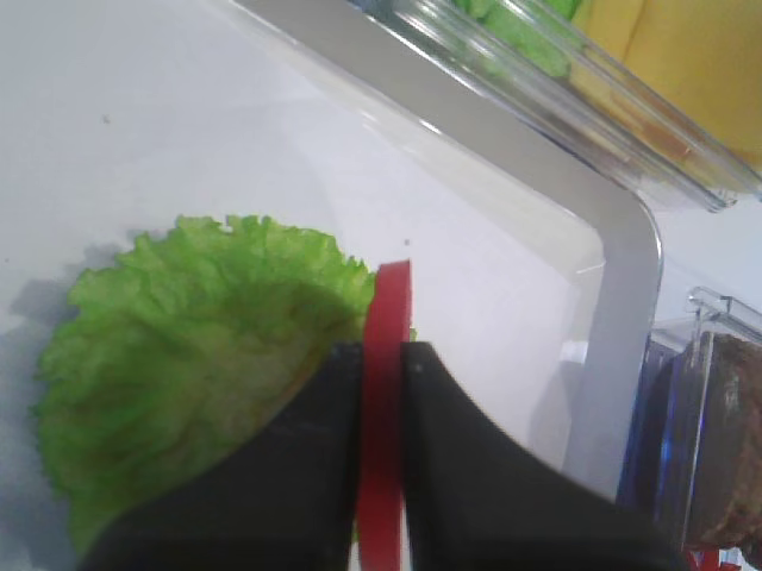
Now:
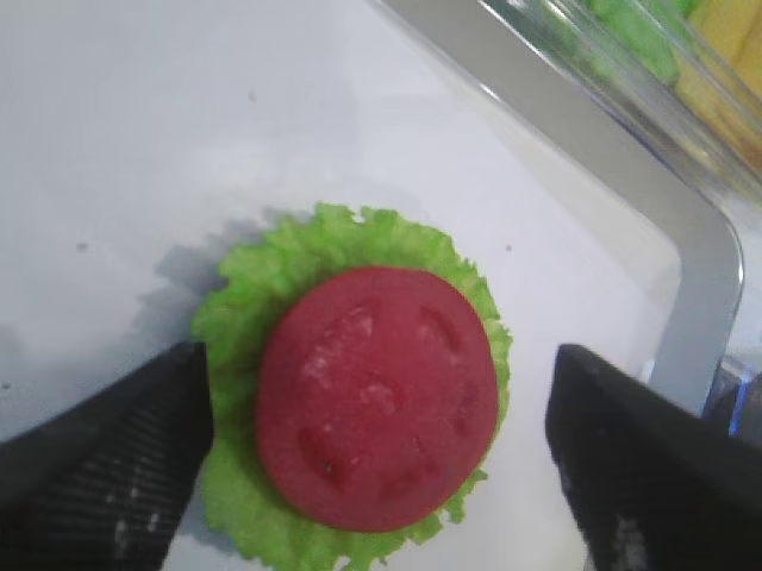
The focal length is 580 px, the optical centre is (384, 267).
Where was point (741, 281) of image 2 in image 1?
[660, 255]
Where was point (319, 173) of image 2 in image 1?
[190, 187]
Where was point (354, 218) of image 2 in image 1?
[220, 228]
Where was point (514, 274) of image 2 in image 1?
[421, 272]
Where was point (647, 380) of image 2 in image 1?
[577, 365]
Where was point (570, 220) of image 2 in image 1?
[475, 212]
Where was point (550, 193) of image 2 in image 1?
[449, 186]
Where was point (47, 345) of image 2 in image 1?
out of view
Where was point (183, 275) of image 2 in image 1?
[41, 310]
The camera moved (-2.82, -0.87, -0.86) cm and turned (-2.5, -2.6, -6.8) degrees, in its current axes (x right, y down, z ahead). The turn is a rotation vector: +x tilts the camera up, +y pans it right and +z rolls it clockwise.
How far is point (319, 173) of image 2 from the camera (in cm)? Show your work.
Same point in image 1: (190, 187)
Lens distortion: small
Without the rotation = (190, 187) rotated by (2.5, 2.6, 6.8) degrees = (230, 142)
Disparity in x = 230 - 319 = -89 px
Pixels from centre = 230 - 384 = -154 px
Depth = (focal length * move right - pixels from centre * move ahead) / disparity = (580 * (-2.82) - (-154) * (-0.86)) / (-89) = (-1635.6 - 132.44) / (-89) = -1768.04 / (-89) = 19.9 cm
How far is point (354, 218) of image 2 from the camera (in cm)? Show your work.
Same point in image 1: (220, 228)
Lens distortion: small
Without the rotation = (220, 228) rotated by (2.5, 2.6, 6.8) degrees = (255, 186)
Disparity in x = 255 - 354 = -99 px
Pixels from centre = 255 - 384 = -129 px
Depth = (focal length * move right - pixels from centre * move ahead) / disparity = (580 * (-2.82) - (-129) * (-0.86)) / (-99) = (-1635.6 - 110.94) / (-99) = -1746.54 / (-99) = 17.6 cm
